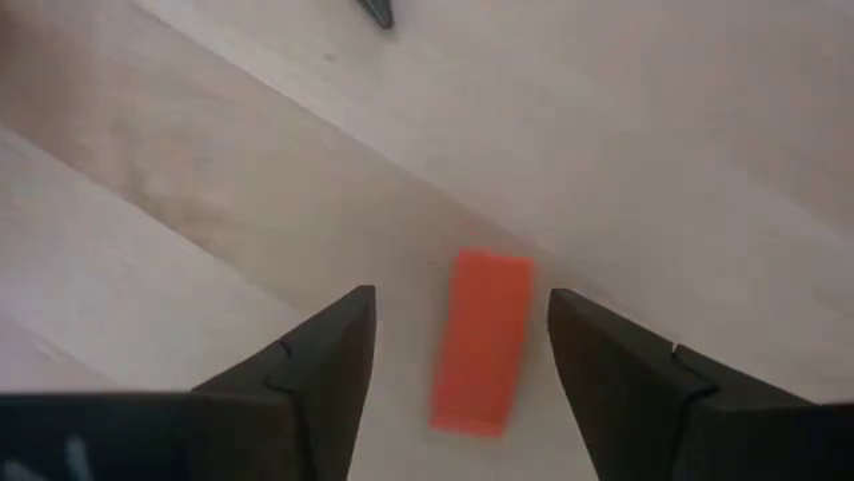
How long is the small orange-red block from one end to the other in centimetres?
approximately 4.8 cm
For my lab report, what is the width of the small orange-red block in centimetres?
approximately 2.1 cm
Looking at this photo, what's the depth of the small orange-red block in centimetres?
approximately 11.2 cm
